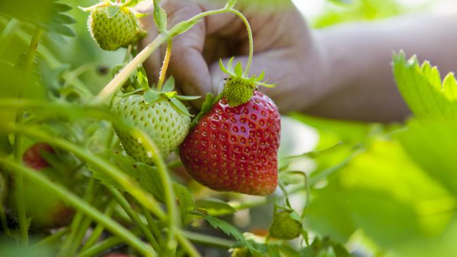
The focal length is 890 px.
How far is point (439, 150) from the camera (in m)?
0.240
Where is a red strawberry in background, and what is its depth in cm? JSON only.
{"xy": [236, 140], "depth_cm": 32.6}
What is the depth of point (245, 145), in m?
0.327
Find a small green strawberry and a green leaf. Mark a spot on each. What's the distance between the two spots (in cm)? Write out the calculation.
Small green strawberry: pixel (153, 119), depth ~ 29.9 cm
Green leaf: pixel (453, 100), depth ~ 31.2 cm
Offset in the image plane ~ 10.4 cm
Depth offset = 31.2 - 29.9 = 1.3 cm
Straight-line distance = sqrt(offset in the image plane**2 + depth offset**2) = sqrt(10.4**2 + 1.3**2) = 10.5 cm
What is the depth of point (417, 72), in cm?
32.5
